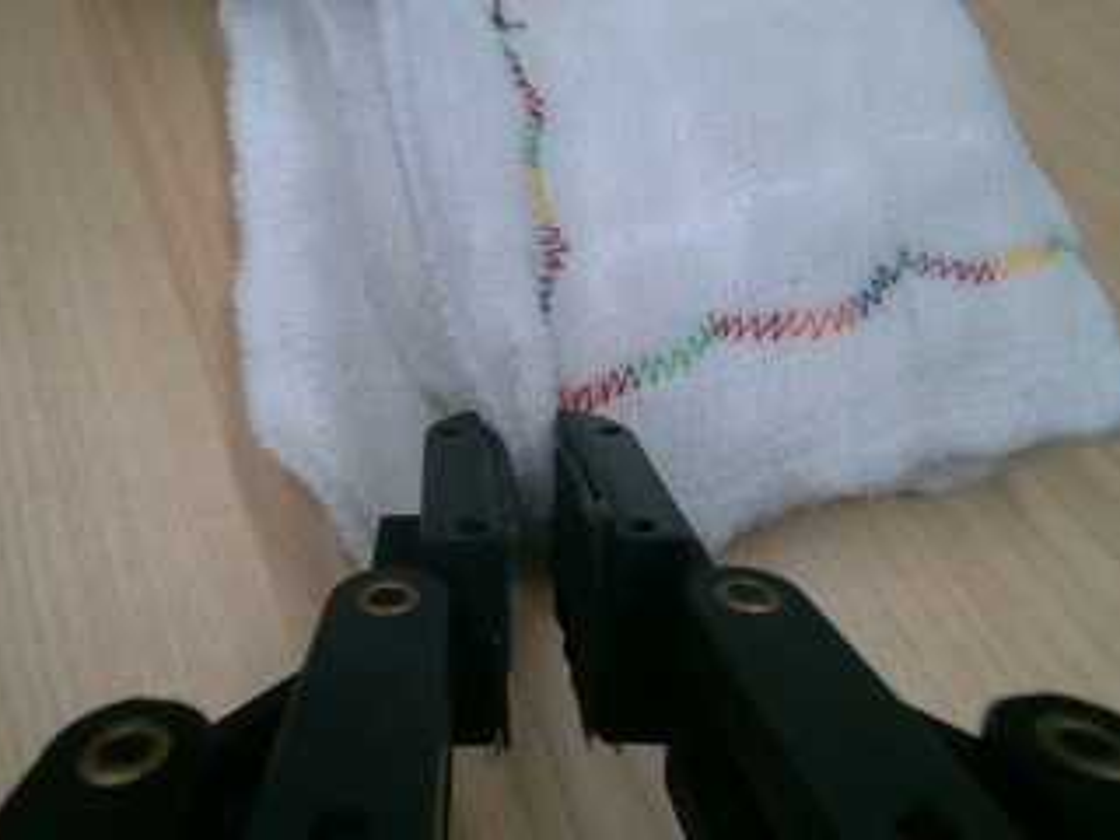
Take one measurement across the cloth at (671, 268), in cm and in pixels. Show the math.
Physical size ~ 15.0 cm
Opposite edges: (240, 281), (1084, 256)
Size in pixels = sqrt((1084 - 240)**2 + (281 - 256)**2) = 844 px
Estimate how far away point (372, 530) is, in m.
0.10
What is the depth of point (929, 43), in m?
0.15
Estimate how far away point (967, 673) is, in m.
0.12
